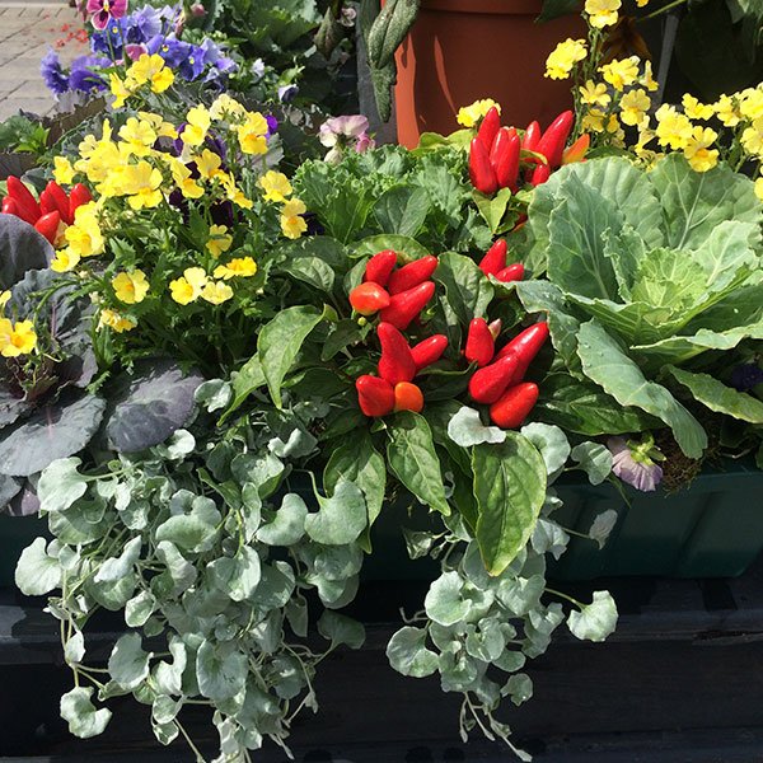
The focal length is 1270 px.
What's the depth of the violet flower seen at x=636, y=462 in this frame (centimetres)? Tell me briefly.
Close to 78.2 centimetres.
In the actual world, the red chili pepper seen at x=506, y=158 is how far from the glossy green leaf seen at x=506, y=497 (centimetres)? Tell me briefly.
Around 26.7 centimetres.
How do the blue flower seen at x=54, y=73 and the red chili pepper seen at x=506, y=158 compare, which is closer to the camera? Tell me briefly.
Closer: the red chili pepper
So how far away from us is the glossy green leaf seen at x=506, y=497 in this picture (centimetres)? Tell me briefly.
Somewhere near 76.1 centimetres.
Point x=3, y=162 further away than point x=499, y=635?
Yes.
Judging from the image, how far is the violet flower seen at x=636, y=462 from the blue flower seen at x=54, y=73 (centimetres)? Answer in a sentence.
I'd say 70.1 centimetres.
